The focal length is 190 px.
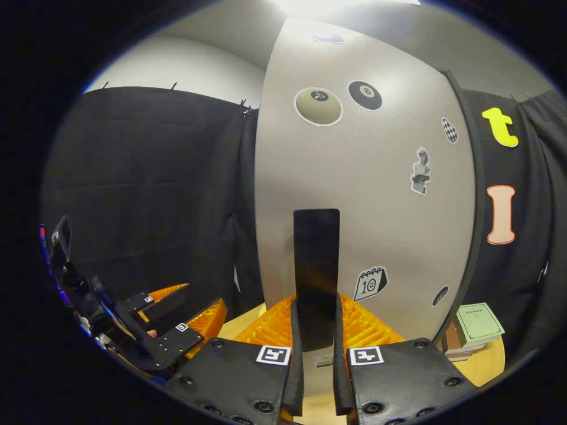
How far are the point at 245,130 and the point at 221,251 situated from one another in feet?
2.516

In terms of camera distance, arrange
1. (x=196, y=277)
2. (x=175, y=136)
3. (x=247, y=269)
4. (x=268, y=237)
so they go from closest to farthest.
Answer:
(x=268, y=237) → (x=175, y=136) → (x=196, y=277) → (x=247, y=269)

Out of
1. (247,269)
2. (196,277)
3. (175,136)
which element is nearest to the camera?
(175,136)

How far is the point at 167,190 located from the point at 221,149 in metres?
0.375

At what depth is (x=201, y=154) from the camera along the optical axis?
848mm

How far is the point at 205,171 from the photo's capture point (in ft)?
2.893

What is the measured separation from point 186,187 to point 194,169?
105mm

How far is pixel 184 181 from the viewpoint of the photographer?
0.808 metres

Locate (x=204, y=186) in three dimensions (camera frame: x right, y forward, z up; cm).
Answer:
(-40.9, 88.9, 15.0)

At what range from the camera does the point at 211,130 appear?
0.856m

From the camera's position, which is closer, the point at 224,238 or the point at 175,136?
the point at 175,136

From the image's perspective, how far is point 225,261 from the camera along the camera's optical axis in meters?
1.006

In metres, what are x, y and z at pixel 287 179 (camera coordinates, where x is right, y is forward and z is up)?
(0.003, 0.143, 0.029)

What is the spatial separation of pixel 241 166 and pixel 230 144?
0.159 metres

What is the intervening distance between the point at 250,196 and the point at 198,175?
1.002ft

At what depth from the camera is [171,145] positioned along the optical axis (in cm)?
72.2

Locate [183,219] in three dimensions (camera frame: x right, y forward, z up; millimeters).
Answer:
(-491, 821, -33)

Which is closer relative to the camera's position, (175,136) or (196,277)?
(175,136)

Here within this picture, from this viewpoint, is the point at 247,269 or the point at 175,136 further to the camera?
the point at 247,269

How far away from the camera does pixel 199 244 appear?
0.890 metres

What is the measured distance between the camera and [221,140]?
0.914 metres

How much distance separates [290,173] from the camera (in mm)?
143

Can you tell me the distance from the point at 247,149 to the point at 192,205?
1.412 ft
